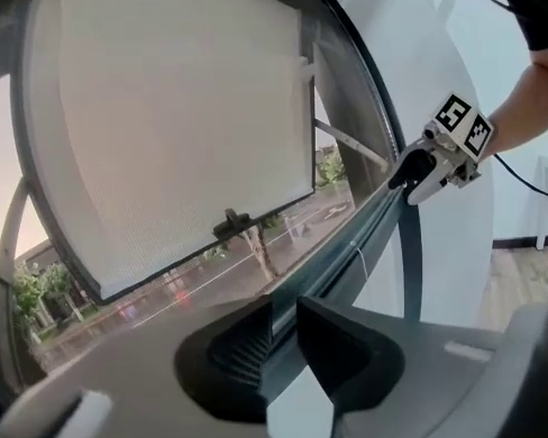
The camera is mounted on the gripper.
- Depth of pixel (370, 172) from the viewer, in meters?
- Somewhere near 0.549 m.
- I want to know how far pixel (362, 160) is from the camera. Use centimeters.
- 55.0 cm from the camera.
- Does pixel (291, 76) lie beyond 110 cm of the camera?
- No.
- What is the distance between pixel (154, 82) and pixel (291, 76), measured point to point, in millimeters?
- That's roughly 437 mm.
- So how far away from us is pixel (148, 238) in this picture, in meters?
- The camera is 0.362 m from pixel (148, 238).
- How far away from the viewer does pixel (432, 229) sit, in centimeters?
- 45.6 cm, roughly.
